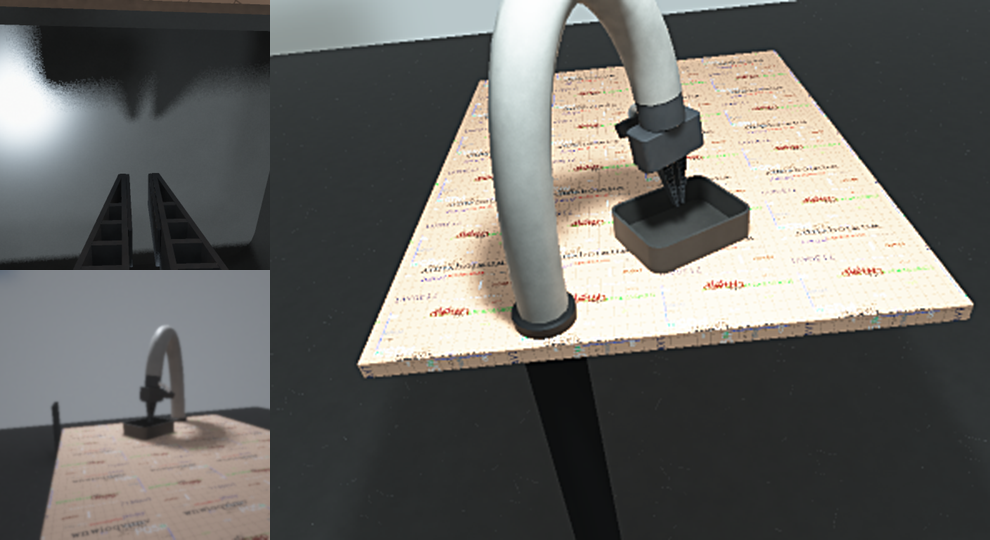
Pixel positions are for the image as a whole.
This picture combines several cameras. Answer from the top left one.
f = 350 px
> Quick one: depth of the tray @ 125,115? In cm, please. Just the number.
16.1
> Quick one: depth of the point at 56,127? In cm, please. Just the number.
15.8
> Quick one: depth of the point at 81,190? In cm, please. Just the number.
17.4
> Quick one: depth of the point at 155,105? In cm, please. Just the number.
16.1
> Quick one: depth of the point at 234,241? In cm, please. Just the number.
20.6
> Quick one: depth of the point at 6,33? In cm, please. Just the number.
13.8
